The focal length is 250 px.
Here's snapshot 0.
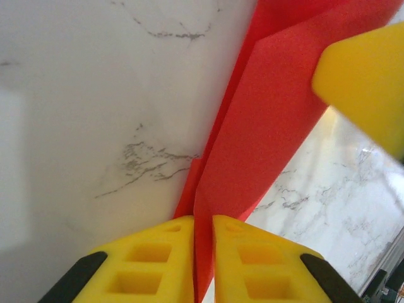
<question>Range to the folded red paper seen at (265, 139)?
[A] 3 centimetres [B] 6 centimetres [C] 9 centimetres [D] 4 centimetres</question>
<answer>[C] 9 centimetres</answer>
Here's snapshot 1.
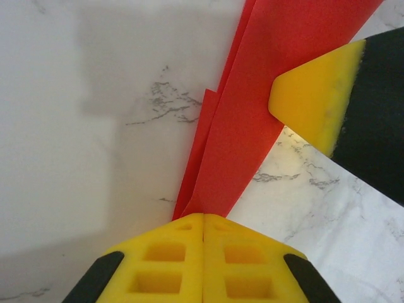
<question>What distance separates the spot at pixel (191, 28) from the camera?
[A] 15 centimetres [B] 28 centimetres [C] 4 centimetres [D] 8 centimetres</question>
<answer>[D] 8 centimetres</answer>
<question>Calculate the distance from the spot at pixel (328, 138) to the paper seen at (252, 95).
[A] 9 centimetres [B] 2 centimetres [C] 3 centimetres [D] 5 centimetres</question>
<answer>[C] 3 centimetres</answer>
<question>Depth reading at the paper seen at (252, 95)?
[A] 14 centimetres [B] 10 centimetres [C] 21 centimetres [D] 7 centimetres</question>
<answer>[B] 10 centimetres</answer>
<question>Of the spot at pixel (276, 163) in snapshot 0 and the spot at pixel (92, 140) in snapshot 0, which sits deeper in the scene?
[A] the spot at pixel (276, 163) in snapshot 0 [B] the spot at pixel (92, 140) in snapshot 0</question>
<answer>[A] the spot at pixel (276, 163) in snapshot 0</answer>
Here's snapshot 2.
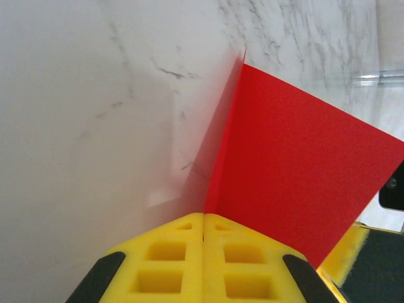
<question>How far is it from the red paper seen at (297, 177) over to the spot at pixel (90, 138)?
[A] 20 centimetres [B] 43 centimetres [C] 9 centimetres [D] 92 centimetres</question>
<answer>[C] 9 centimetres</answer>
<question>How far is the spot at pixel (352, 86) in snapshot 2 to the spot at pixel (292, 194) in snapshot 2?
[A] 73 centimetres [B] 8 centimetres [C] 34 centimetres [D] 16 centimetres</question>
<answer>[C] 34 centimetres</answer>
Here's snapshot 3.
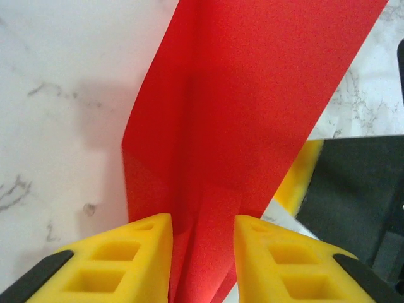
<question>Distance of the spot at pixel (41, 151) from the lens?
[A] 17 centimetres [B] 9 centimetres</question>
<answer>[B] 9 centimetres</answer>
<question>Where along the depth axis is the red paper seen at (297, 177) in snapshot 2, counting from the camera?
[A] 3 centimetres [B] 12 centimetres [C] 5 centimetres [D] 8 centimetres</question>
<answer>[B] 12 centimetres</answer>
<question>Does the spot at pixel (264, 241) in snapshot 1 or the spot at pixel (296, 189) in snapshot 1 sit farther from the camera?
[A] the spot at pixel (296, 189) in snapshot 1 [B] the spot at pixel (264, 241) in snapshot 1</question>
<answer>[A] the spot at pixel (296, 189) in snapshot 1</answer>
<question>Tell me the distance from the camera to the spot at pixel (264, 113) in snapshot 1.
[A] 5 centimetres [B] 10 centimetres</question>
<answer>[B] 10 centimetres</answer>
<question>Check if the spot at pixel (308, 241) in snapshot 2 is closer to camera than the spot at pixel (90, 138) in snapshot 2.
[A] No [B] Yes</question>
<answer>[A] No</answer>
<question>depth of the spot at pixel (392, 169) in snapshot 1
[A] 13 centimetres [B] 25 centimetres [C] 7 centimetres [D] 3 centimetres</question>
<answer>[C] 7 centimetres</answer>
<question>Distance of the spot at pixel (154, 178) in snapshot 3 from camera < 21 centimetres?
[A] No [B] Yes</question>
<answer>[B] Yes</answer>
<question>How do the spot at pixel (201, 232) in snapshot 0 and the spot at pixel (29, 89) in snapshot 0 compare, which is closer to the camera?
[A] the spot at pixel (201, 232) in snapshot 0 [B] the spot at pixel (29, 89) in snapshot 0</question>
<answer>[B] the spot at pixel (29, 89) in snapshot 0</answer>
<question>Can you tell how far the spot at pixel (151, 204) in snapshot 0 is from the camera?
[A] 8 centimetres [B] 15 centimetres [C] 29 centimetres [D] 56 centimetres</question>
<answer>[A] 8 centimetres</answer>
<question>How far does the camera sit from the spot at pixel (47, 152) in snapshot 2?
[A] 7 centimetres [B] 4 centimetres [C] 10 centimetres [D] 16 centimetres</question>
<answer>[A] 7 centimetres</answer>
